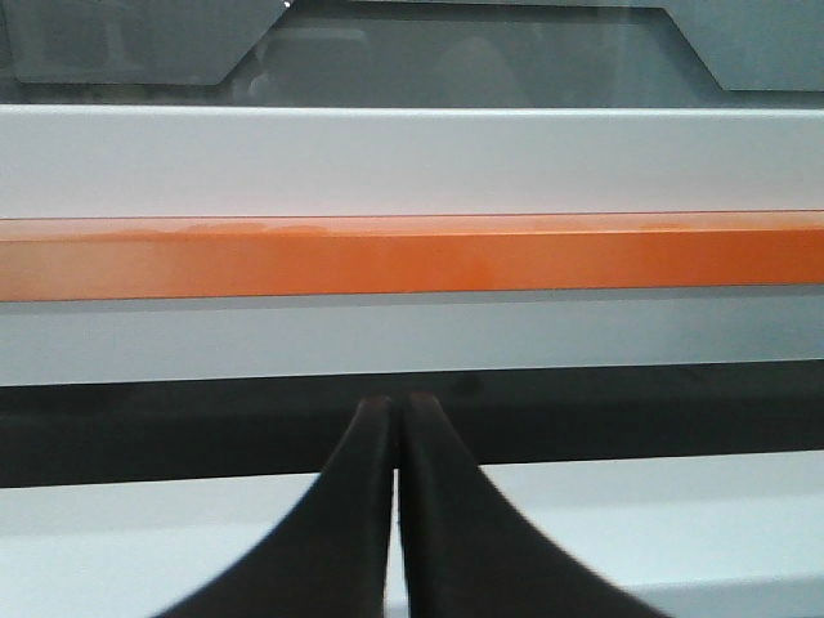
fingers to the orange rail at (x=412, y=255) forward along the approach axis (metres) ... 0.098
